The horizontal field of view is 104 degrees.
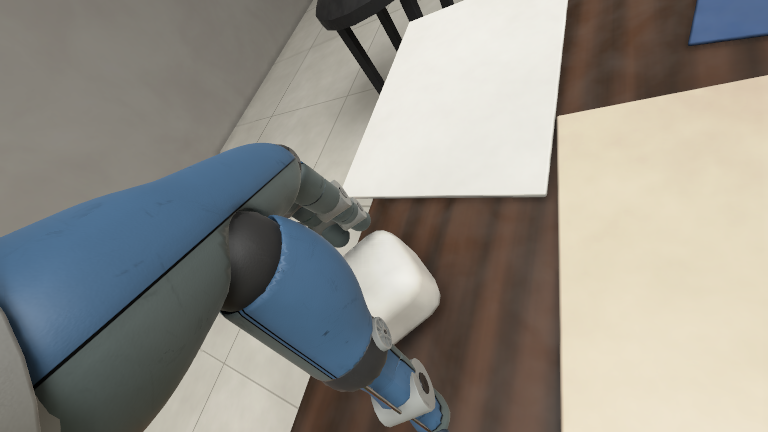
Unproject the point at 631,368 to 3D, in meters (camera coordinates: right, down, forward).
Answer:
(0.182, 0.112, 0.223)

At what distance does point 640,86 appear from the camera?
12.93 inches

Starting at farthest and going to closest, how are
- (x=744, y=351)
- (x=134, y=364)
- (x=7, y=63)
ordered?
(x=7, y=63), (x=744, y=351), (x=134, y=364)

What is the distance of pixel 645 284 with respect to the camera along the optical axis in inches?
9.51

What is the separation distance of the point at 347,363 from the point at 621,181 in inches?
11.89

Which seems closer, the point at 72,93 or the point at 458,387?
the point at 458,387

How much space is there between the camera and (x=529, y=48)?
43.0 centimetres

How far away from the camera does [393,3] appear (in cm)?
168.2

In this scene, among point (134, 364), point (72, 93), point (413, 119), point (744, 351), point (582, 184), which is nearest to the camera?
point (134, 364)

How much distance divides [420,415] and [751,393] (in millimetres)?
210

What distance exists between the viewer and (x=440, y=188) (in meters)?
0.391

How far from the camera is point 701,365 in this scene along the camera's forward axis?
0.676ft

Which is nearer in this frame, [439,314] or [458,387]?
[458,387]

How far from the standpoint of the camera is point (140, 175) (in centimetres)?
161.3

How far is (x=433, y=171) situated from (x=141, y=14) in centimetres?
205.5

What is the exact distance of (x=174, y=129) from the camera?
5.692ft

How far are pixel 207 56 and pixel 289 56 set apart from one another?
20.66 inches

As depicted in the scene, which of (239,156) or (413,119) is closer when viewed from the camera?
(239,156)

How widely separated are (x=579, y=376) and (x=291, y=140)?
150.8cm

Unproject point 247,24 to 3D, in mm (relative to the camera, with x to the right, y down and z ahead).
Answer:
(-933, -1309, 2072)

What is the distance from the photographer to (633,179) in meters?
0.282

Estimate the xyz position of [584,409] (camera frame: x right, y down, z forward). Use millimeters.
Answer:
(149, 144, 225)

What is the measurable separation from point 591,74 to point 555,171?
143mm
